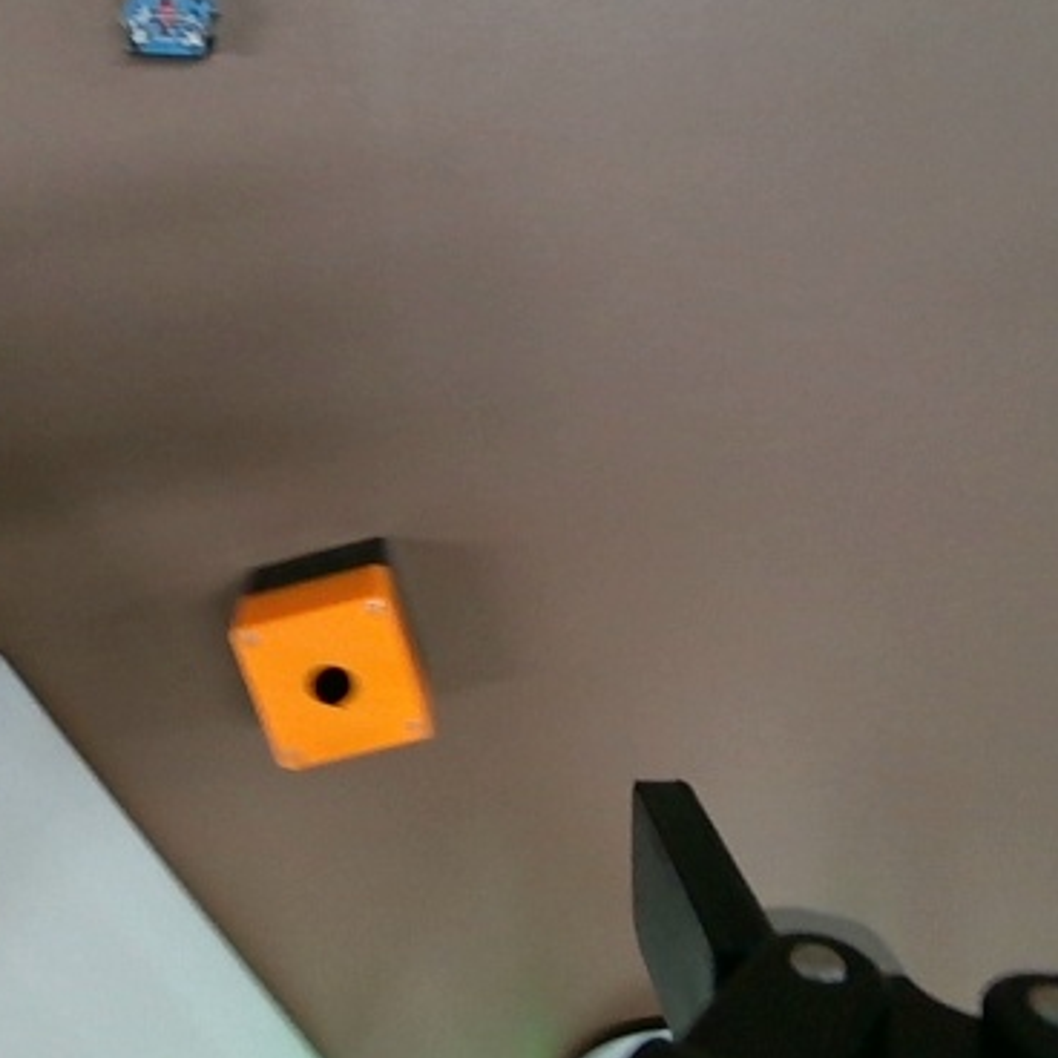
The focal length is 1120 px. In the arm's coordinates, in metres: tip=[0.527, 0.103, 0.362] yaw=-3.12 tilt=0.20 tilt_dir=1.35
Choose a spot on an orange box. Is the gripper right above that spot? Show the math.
Orange box: at (320, 636)
Spot straight below the gripper: (385, 283)
Error right in the image ≈ -0.030 m
Error up in the image ≈ -0.150 m
Image right, in the arm's axes = (cos(yaw), sin(yaw)) = (cos(-3.12), sin(-3.12)) = (-1.000, -0.022)
Image up, in the arm's axes = (-sin(yaw), cos(yaw)) = (0.022, -1.000)
Move = error right × image right + error up × image up = -0.030 × (-1.000, -0.022) + (-0.150) × (0.022, -1.000) = (0.027, 0.151) m
New position = tip + move = (0.527, 0.103) + (0.027, 0.151) = (0.554, 0.254) m
Distance to move = √(0.027² + 0.151²) = 0.153 m
Lined up (within 0.02 m)? 0.153 ≥ 0.02, so no
